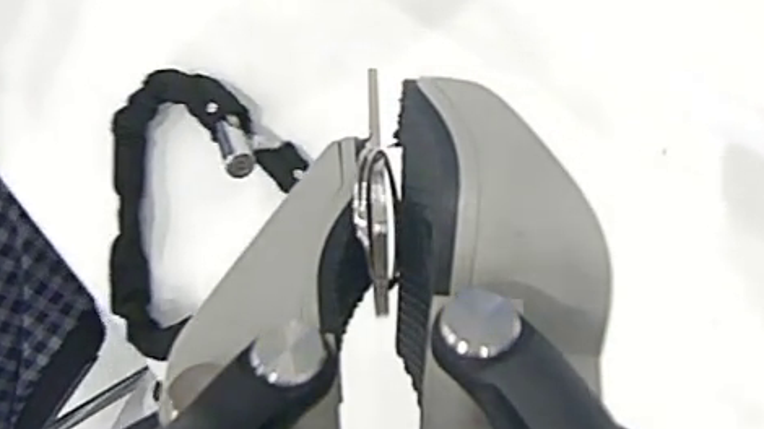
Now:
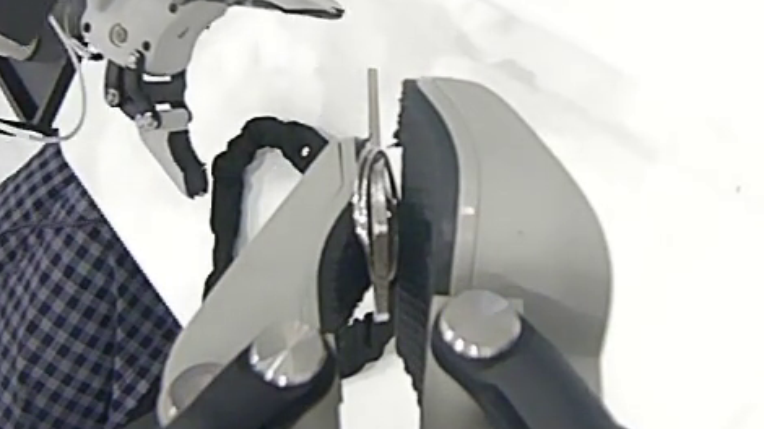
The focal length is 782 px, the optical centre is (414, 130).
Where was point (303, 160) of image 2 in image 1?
[210, 118]
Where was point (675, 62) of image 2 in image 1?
[603, 21]
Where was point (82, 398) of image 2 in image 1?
out of view
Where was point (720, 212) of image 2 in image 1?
[647, 174]
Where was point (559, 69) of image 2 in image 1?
[481, 21]
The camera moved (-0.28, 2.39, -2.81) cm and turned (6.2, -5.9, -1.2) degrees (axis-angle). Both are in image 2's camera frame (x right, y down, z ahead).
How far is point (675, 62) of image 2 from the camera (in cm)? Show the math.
Match in image 1: (603, 21)
Lens distortion: small
Without the rotation = (603, 21) rotated by (-6.2, 5.9, 1.2) degrees = (690, 109)
Disparity in y = 109 - 62 = 47 px
Pixels from centre = 109 - 130 = -21 px
Depth = (focal length * move down - pixels from centre * move ahead) / disparity = (782 * 2.39 - (-21) * (-2.81)) / 47 = (1868.98 - 59.01) / 47 = 1809.97 / 47 = 38.5 cm
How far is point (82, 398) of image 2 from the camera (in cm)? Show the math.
Match in image 1: out of view, so can't triangulate
Estimated depth ≈ 82.5 cm
